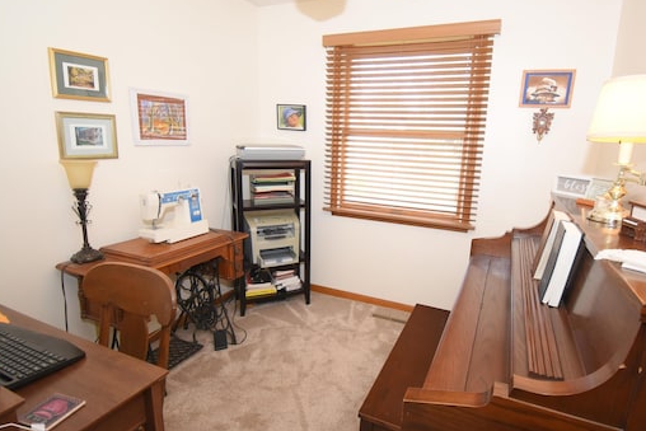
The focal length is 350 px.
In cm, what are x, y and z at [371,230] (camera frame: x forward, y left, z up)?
(289, -42, -13)

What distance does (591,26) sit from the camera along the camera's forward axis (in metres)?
2.00

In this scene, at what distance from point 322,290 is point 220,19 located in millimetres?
2338

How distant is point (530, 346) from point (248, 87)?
283 cm

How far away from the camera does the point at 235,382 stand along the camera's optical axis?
2058 mm

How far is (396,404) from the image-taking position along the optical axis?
1184 mm

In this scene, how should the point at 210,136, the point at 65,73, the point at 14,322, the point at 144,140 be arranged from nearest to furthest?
1. the point at 14,322
2. the point at 65,73
3. the point at 144,140
4. the point at 210,136

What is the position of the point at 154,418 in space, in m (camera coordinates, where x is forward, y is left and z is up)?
(0.97, 0.44, -0.54)

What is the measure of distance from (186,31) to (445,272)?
8.38 ft

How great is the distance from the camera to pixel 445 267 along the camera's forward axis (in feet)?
8.71

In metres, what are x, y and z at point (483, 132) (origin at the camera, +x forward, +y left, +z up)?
(2.38, -1.14, 0.58)

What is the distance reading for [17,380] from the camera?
887mm

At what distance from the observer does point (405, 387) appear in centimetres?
128

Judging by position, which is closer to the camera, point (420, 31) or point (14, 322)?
point (14, 322)

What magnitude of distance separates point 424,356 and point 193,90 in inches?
90.9

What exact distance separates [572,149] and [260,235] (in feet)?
7.50

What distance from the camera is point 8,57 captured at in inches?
67.1

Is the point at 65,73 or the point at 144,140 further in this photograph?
the point at 144,140

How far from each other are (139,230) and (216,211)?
0.73 m

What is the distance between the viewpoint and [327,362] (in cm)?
220

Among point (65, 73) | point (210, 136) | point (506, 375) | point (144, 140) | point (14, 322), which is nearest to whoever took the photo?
point (506, 375)

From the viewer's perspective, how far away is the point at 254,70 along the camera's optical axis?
3.08 m

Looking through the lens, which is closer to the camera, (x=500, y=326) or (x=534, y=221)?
(x=500, y=326)
